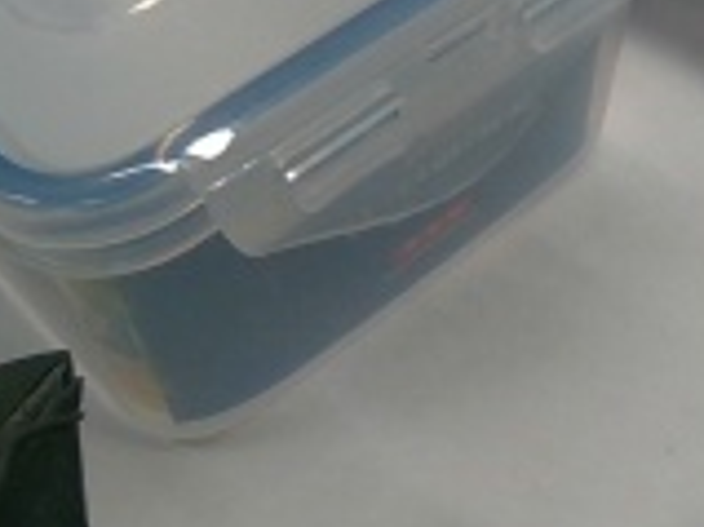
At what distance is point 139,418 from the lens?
16.6 cm

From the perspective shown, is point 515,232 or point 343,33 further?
point 515,232

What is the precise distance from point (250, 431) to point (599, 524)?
6.1 cm

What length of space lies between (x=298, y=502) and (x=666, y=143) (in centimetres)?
10.7

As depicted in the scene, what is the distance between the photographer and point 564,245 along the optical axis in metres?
0.19

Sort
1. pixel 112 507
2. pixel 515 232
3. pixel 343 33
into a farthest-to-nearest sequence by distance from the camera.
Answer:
pixel 515 232
pixel 112 507
pixel 343 33

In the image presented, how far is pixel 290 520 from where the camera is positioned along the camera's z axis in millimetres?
157

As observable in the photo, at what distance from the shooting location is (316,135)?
12.1 centimetres

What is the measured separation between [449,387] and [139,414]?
0.05m

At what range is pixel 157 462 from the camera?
0.542ft

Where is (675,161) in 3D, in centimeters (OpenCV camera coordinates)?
(6.6, -2.0, 19.9)

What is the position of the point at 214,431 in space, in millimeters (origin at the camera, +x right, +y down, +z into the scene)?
(-24, 29, 166)

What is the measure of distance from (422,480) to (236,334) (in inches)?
1.57

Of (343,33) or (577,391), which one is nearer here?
(343,33)

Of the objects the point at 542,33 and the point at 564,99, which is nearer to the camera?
the point at 542,33

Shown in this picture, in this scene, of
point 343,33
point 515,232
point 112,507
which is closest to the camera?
point 343,33

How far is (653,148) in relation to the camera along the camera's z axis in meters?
0.20

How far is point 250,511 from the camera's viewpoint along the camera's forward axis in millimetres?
159

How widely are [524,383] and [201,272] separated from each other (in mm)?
64

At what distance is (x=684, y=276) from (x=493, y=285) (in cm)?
3.6

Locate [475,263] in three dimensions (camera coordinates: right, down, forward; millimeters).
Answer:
(24, 0, 187)

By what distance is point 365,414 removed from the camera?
0.552 ft

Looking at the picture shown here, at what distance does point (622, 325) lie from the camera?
0.18m
